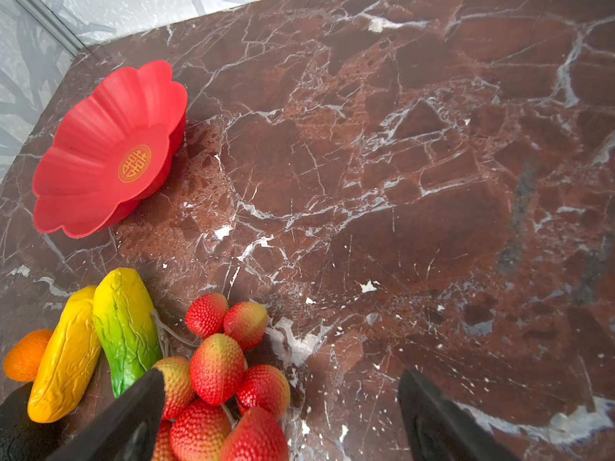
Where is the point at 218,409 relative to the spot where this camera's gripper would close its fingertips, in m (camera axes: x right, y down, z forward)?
(-0.048, 0.060, 0.074)

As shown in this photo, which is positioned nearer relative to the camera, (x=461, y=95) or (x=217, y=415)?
(x=217, y=415)

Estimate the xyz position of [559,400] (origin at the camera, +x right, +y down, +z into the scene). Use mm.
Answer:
(150, 96, 175)

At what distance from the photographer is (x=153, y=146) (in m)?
0.356

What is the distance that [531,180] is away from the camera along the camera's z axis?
0.223 m

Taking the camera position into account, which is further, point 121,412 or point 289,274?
point 289,274

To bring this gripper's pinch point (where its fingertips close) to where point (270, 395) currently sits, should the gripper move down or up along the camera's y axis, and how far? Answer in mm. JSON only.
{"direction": "down", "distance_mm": 55}

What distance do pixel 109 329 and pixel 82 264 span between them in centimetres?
16.1

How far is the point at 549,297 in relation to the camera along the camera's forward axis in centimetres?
19.4

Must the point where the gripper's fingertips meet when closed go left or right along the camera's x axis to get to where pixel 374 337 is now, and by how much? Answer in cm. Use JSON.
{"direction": "right", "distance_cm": 6.2}

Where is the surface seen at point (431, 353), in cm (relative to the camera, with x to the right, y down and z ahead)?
(8.7, 8.2, 19.7)

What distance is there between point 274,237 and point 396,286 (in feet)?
0.384

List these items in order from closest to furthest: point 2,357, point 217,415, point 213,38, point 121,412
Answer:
point 121,412
point 217,415
point 2,357
point 213,38

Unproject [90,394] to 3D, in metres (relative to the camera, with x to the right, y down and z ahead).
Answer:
(-0.227, 0.161, 0.247)

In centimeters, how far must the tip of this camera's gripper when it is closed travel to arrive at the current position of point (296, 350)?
13.1

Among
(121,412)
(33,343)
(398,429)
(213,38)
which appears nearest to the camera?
(121,412)

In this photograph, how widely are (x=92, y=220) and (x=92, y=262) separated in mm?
54

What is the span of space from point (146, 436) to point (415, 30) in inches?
15.44

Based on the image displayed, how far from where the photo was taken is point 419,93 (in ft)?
0.905

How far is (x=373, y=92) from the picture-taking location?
0.291m

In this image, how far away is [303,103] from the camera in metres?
0.312

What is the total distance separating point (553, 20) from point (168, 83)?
16.12 inches

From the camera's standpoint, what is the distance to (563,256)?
0.658ft

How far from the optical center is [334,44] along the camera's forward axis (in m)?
0.333

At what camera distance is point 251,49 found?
1.229ft

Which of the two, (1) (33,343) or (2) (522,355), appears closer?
(2) (522,355)

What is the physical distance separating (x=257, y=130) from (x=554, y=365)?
320 millimetres
